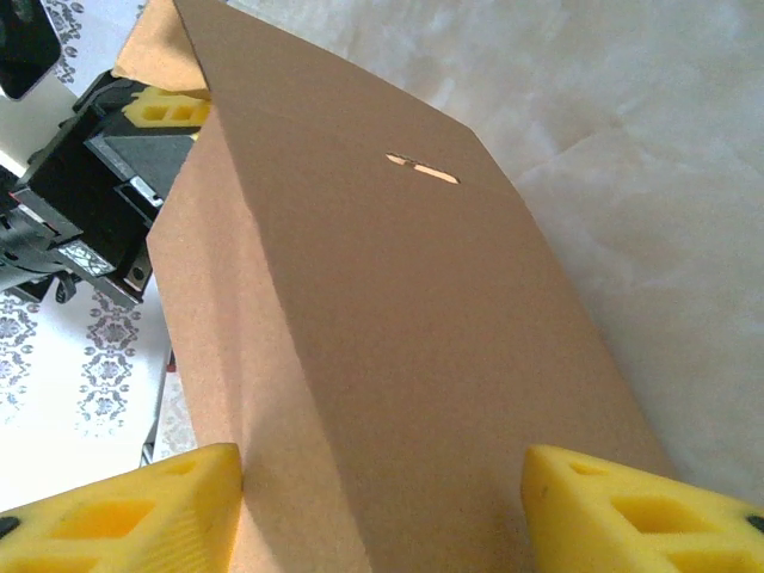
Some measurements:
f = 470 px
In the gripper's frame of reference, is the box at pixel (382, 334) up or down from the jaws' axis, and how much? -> 2.1 cm up
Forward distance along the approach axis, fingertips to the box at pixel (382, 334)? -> about 1.7 cm
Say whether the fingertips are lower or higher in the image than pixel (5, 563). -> higher
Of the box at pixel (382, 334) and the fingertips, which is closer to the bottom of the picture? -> the fingertips
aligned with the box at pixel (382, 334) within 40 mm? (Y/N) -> Y
